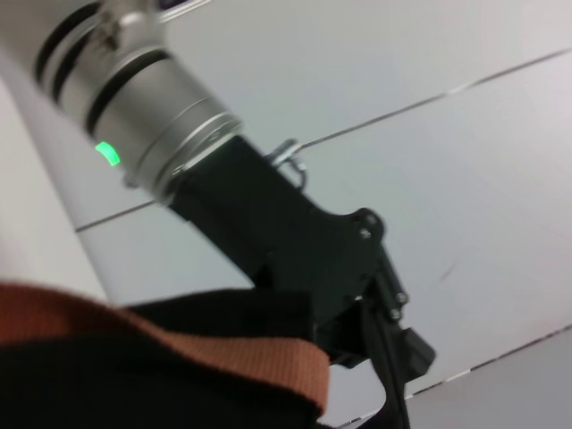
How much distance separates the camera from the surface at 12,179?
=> Approximately 51.1 centimetres.
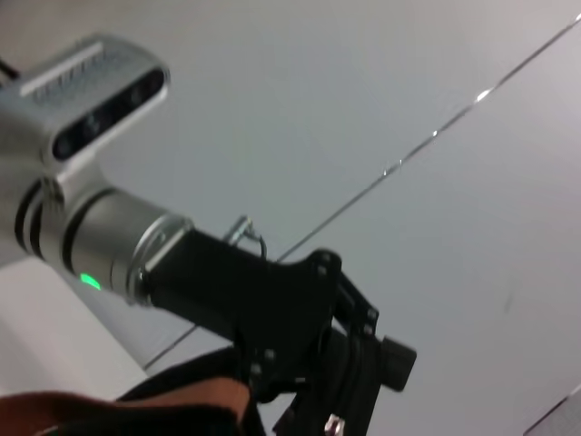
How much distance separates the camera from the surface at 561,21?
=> Approximately 72.2 centimetres.
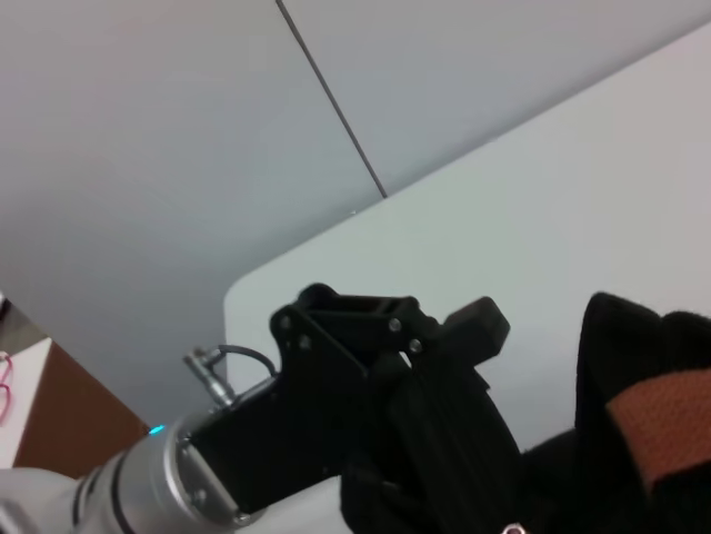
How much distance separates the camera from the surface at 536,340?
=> Approximately 45.2 centimetres.
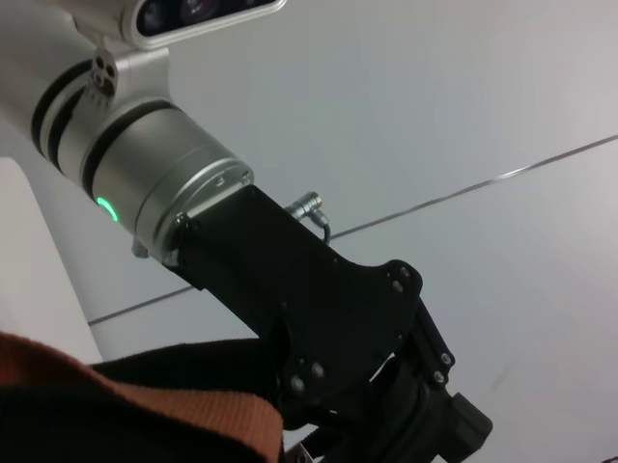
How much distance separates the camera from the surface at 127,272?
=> Approximately 65.2 centimetres.
